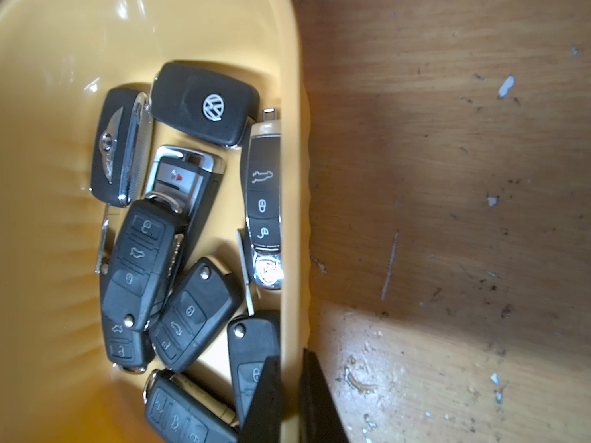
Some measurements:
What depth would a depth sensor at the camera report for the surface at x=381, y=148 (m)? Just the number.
0.13

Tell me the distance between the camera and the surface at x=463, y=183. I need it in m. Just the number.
0.12

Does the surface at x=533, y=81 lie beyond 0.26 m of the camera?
No

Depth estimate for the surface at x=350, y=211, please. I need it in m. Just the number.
0.14

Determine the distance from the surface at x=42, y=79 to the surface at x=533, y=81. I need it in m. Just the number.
0.23

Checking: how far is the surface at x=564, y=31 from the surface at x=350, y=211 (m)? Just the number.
0.11

